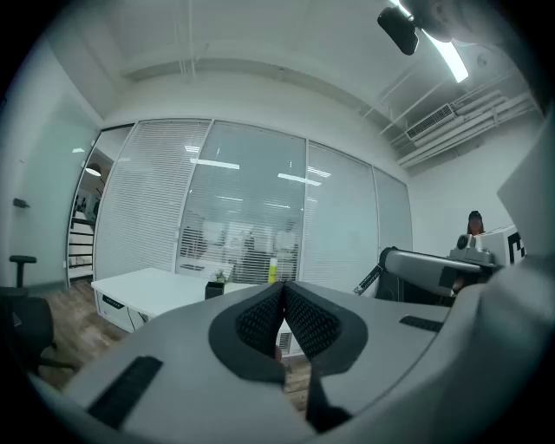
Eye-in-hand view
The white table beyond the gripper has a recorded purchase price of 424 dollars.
**is the surface at <167, 184> nearer to camera compared to the point @ <215, 289>**
no

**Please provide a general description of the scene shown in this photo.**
The photo is a wide, fisheye view of an office-like room with a partition of glass panels, some of which show horizontal blinds. A grey gripper with dark, textured fingers fills the foreground, and a white table stands beyond it. A dark chair is on the left, and bright lighting and pipes are visible near the ceiling on the right.

**Please tell me the depth of the surface at <324, 225> as seen from the camera. In meters, please.**
1.249 meters

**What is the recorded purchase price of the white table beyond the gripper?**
424 dollars

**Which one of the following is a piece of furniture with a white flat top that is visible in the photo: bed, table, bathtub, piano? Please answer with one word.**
Table

**Please tell me the depth of the surface at <386, 158> as seen from the camera. In meters, please.**
1.776 meters

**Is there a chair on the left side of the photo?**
Yes, a dark chair is visible on the left side.

**Which is closest to the camera between the surface at <352, 238> and the surface at <159, 243>?**
the surface at <159, 243>

